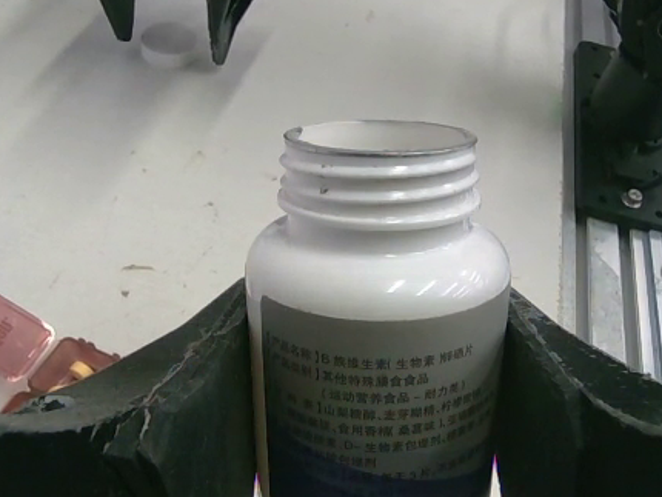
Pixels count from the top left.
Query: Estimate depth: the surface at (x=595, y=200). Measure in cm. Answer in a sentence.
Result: The picture puts the surface at (x=595, y=200) at a depth of 38.9 cm.
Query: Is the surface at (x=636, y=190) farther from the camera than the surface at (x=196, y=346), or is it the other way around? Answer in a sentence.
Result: Between the surface at (x=636, y=190) and the surface at (x=196, y=346), the object deeper in the scene is the surface at (x=636, y=190).
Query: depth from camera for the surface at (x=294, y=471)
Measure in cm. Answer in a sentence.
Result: The camera sees the surface at (x=294, y=471) at a depth of 11.0 cm.
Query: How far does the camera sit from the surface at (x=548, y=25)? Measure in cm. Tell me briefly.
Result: The scene depth at the surface at (x=548, y=25) is 51.7 cm.
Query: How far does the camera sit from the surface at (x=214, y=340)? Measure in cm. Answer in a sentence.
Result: The distance between the camera and the surface at (x=214, y=340) comes out to 10.4 cm.
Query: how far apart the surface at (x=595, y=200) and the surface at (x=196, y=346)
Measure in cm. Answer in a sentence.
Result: A string stretched from the surface at (x=595, y=200) to the surface at (x=196, y=346) would measure 35.3 cm.
